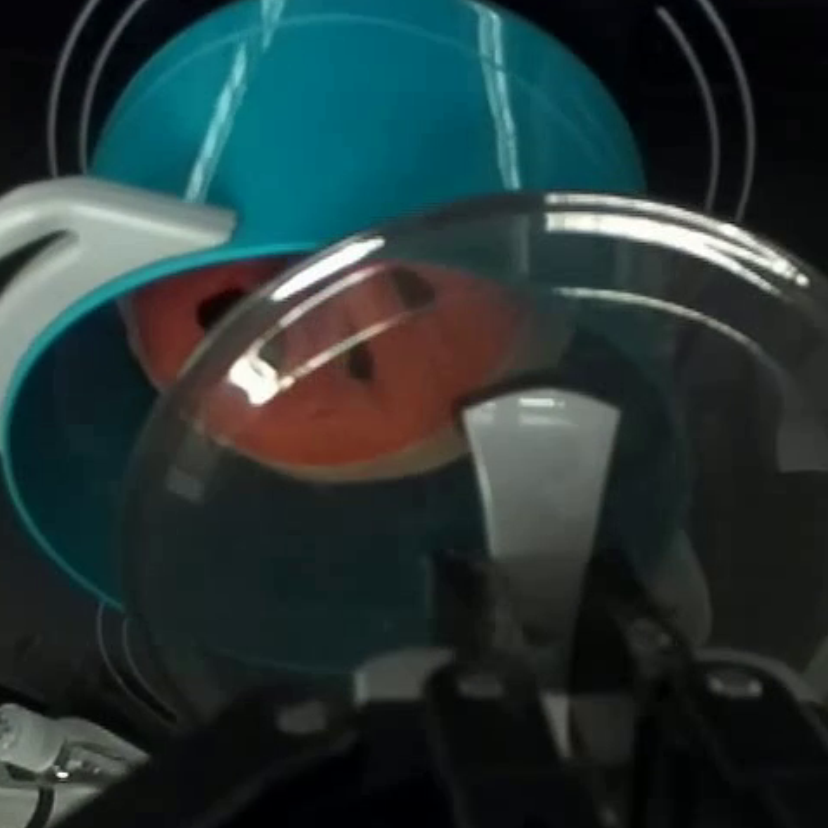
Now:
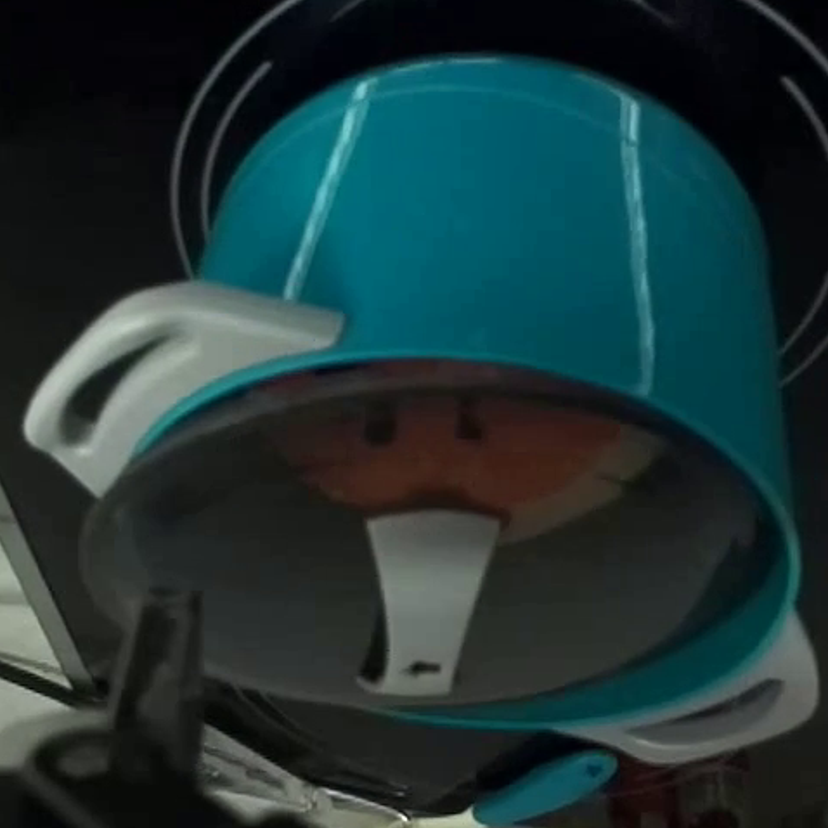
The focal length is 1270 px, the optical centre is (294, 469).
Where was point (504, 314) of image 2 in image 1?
[399, 210]
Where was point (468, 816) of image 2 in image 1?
hidden
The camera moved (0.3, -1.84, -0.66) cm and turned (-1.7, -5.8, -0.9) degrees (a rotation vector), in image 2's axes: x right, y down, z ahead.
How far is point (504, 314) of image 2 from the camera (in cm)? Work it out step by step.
Match in image 1: (399, 210)
Lens distortion: small
Without the rotation = (399, 210) rotated by (1.7, 5.8, 0.9) degrees = (536, 169)
Shift in y = 169 - 314 = -145 px
Pixels from centre = 169 - 469 = -300 px
Depth = (focal length · move down - pixels from centre · move ahead) / shift = (1270 · (-1.84) - (-300) · (-0.66)) / (-145) = (-2336.8 - 198) / (-145) = -2534.8 / (-145) = 17.5 cm
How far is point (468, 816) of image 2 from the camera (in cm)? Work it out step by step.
Match in image 1: hidden, so can't triangulate
Depth by eye ≈ 50.0 cm
